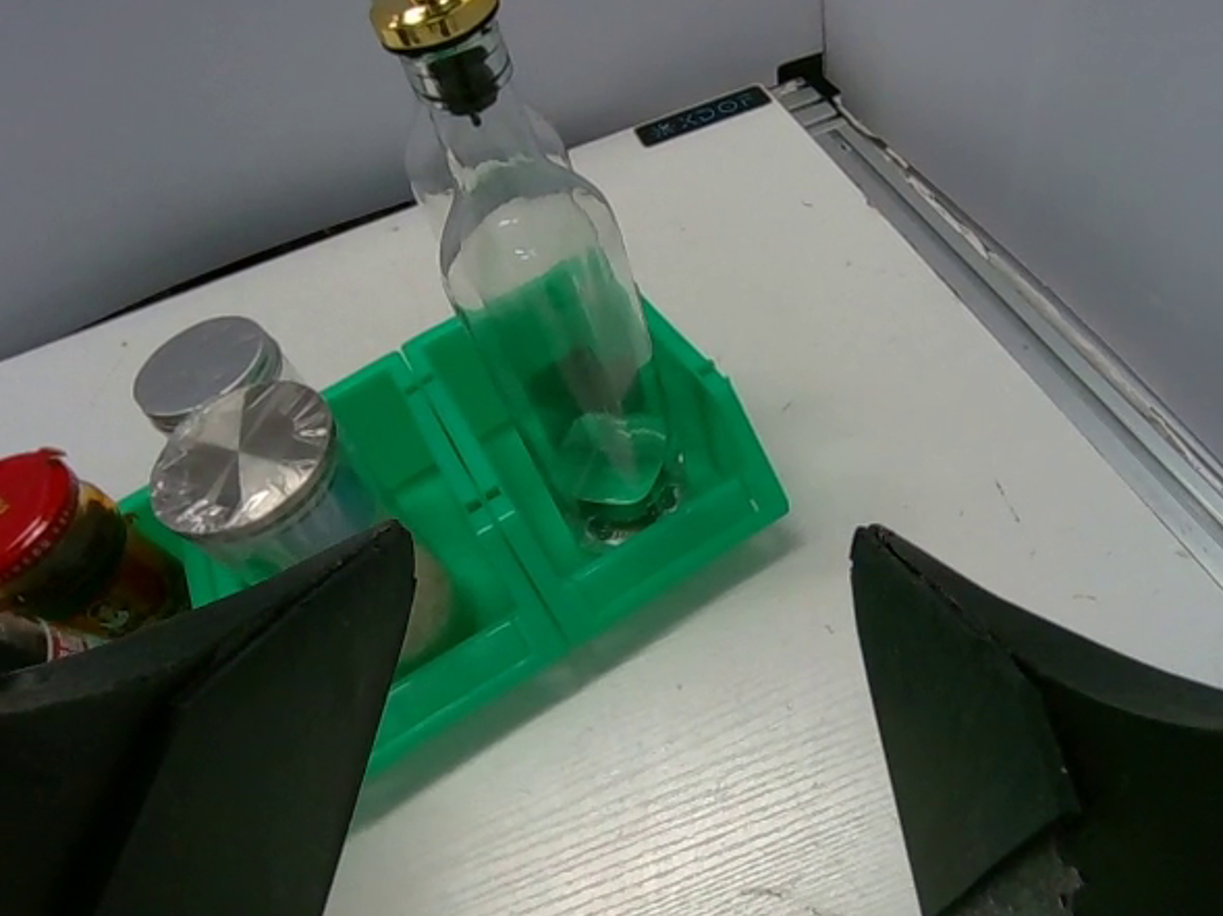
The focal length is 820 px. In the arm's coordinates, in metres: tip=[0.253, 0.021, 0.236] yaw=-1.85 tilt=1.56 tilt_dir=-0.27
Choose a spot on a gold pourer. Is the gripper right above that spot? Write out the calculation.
Gold pourer: at (435, 7)
Where the gripper would land: (769, 843)
Gap right in the image ≈ -0.047 m
Gap up in the image ≈ 0.141 m
Image right, in the arm's axes = (cos(yaw), sin(yaw)) = (cos(-1.85), sin(-1.85)) = (-0.276, -0.961)
Image up, in the arm's axes = (-sin(yaw), cos(yaw)) = (0.961, -0.276)
Move = gap right × image right + gap up × image up = -0.047 × (-0.276, -0.961) + 0.141 × (0.961, -0.276) = (0.148, 0.006) m
New position = tip + move = (0.253, 0.021) + (0.148, 0.006) = (0.401, 0.027) m
Length of the move = √(0.148² + 0.006²) = 0.148 m
Lined up (within 0.02 m)? 0.148 ≥ 0.02, so no
